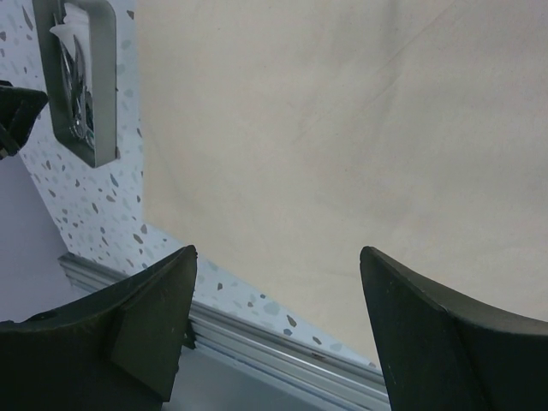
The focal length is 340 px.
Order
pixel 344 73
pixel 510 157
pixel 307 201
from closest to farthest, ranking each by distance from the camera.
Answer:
pixel 510 157 → pixel 344 73 → pixel 307 201

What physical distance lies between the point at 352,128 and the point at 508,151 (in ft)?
0.350

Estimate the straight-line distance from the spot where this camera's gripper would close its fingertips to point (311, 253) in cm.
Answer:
20.5

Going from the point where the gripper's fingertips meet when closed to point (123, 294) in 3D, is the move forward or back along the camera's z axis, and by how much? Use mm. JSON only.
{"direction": "back", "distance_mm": 61}

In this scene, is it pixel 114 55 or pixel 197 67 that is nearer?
pixel 197 67

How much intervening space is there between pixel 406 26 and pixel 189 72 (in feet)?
0.645

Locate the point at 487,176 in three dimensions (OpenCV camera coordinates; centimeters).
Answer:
(14.3, -2.4, 23.2)

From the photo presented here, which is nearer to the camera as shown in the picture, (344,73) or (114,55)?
(344,73)

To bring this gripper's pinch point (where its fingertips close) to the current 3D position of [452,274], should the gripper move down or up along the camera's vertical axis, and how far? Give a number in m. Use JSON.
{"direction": "down", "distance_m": 0.035}

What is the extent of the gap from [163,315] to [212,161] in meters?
0.268

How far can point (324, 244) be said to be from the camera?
0.334 meters

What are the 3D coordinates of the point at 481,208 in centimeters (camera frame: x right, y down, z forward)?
(14.6, -0.2, 24.3)

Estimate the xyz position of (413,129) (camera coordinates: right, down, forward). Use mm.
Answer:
(96, -58, 241)

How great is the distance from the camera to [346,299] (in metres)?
0.357

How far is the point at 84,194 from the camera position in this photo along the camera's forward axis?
548 millimetres

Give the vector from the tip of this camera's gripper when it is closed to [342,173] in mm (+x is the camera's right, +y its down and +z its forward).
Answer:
(54, -50, 138)

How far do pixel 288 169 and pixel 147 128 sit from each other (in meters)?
0.183

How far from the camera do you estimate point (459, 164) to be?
237mm

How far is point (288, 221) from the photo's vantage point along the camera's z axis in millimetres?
344

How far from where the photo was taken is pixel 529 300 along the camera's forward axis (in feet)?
0.844

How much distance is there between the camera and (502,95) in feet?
0.674

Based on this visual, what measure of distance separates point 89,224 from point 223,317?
30.0cm

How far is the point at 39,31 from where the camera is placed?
36.2 centimetres

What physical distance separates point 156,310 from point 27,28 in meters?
0.494

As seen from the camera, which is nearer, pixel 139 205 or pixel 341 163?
pixel 341 163

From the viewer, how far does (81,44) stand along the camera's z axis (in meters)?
0.355

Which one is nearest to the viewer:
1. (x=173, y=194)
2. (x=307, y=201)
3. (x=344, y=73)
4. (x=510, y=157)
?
(x=510, y=157)
